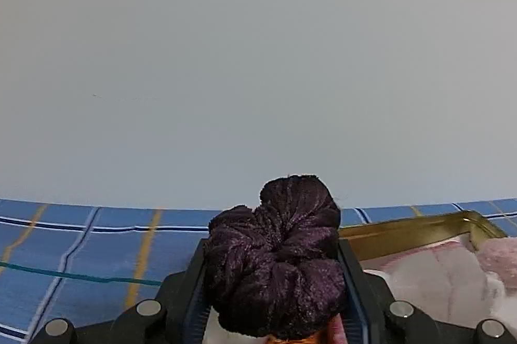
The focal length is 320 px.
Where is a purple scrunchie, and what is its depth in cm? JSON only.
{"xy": [273, 272], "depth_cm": 9.1}
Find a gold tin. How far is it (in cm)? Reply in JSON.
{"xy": [371, 242], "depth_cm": 26.2}
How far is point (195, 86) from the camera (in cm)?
28.0
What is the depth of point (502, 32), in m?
0.298
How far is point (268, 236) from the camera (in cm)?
10.7
